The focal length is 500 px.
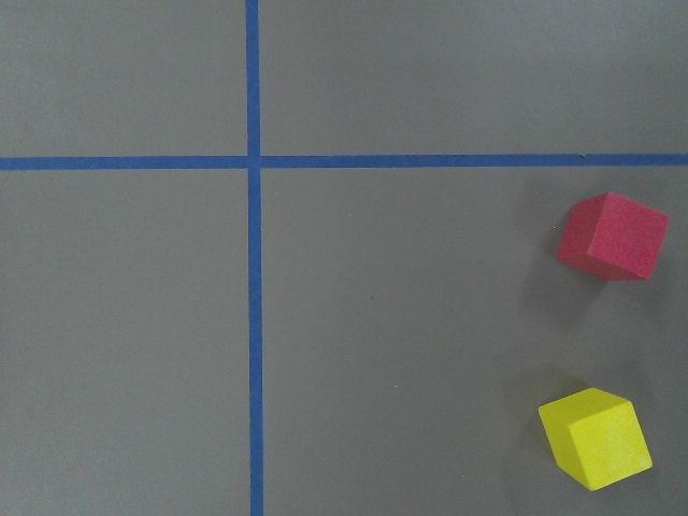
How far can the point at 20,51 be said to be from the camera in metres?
0.39

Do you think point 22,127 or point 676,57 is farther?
point 676,57

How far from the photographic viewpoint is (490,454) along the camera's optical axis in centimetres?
39.6

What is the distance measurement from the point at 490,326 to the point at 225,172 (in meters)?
0.24

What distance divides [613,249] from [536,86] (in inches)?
5.89

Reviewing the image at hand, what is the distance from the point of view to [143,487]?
38.0 centimetres

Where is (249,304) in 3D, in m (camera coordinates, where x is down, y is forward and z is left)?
(0.035, 0.390, 0.074)

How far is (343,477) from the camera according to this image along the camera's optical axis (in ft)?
1.28

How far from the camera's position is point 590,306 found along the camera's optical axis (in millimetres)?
405

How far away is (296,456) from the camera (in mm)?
387

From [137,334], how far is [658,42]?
1.602 ft

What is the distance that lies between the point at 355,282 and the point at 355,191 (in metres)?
0.07

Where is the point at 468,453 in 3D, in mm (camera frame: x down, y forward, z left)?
(153, 395, -98)

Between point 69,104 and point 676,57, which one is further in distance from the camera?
point 676,57

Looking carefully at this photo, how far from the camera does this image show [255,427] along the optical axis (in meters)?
0.39

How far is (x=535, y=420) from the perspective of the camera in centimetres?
39.9

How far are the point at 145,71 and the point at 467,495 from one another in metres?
0.42

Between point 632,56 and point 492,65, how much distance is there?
12.0 centimetres

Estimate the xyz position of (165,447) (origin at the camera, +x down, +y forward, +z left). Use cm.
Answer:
(14.4, 38.2, 13.7)

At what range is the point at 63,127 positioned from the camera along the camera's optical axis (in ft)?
1.27

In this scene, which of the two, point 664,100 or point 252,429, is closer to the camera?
point 252,429
